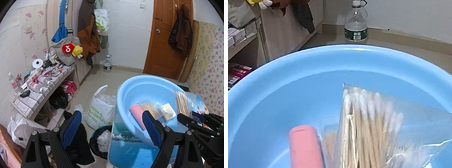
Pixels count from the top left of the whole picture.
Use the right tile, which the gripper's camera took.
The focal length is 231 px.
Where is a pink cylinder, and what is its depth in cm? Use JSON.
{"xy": [305, 162], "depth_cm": 22.7}
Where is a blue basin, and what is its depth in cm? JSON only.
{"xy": [239, 147], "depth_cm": 19.9}
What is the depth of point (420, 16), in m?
1.425
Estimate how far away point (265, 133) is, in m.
0.240
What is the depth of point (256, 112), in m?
0.227
